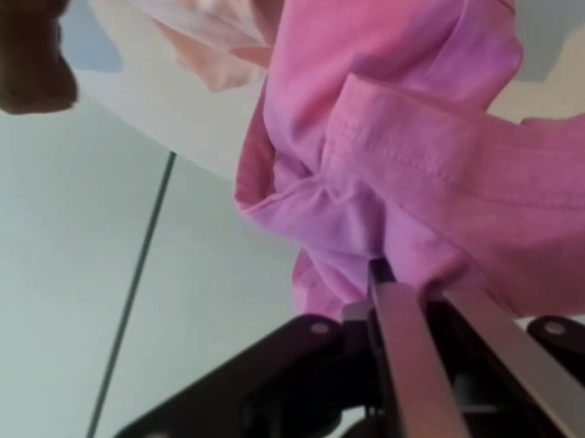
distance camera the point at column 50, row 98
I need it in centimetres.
The estimated depth of the point at column 50, row 98 from the camera is 31.2 cm.
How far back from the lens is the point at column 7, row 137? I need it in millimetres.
Looking through the camera, the point at column 7, row 137 is about 802 mm away.
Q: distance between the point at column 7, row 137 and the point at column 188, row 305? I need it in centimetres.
The distance from the point at column 7, row 137 to the point at column 188, row 305 is 39.1 cm.
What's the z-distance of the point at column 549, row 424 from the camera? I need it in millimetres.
Looking through the camera, the point at column 549, row 424 is about 81 mm away.
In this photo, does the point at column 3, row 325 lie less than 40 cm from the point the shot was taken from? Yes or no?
no
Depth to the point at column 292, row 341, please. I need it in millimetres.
Looking through the camera, the point at column 292, row 341 is about 111 mm away.
